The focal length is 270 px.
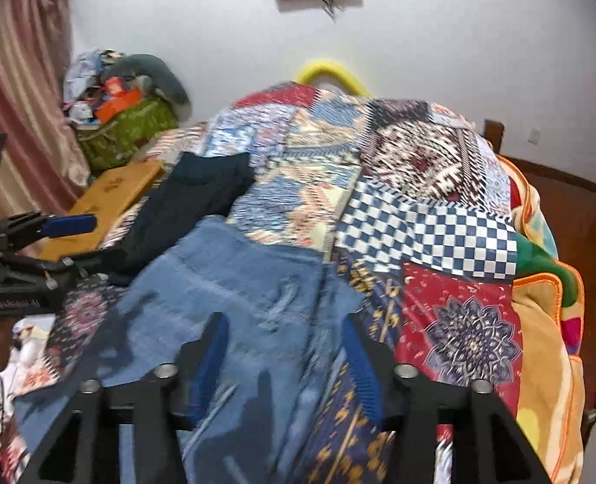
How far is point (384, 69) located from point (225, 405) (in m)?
1.436

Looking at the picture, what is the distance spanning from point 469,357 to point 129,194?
2.623ft

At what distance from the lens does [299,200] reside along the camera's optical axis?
1.097 ft

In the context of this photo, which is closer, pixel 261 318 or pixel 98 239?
pixel 261 318

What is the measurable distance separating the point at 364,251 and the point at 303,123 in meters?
0.360

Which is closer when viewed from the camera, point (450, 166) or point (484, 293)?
point (484, 293)

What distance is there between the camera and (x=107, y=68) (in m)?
1.026

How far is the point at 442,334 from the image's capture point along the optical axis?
226 millimetres

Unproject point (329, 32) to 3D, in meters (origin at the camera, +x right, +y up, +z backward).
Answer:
(0.167, 1.023, -0.997)

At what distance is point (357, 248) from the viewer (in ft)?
1.004

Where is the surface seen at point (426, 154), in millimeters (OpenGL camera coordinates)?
(210, 144, -385)

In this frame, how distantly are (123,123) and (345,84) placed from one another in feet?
3.894

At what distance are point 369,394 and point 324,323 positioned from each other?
129 millimetres

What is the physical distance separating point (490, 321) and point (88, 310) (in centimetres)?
58.2

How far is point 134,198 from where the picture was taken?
0.625 meters

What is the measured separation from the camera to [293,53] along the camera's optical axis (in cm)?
112.1

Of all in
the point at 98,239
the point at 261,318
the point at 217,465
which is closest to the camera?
the point at 217,465

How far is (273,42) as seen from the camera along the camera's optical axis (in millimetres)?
1087

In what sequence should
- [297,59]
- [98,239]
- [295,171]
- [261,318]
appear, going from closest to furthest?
[261,318], [295,171], [98,239], [297,59]

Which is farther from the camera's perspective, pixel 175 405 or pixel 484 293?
pixel 484 293

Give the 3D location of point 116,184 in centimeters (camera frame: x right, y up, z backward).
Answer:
(-57.2, 19.0, -69.1)

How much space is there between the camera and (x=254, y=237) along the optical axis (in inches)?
12.41

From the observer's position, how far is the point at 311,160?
1.688ft
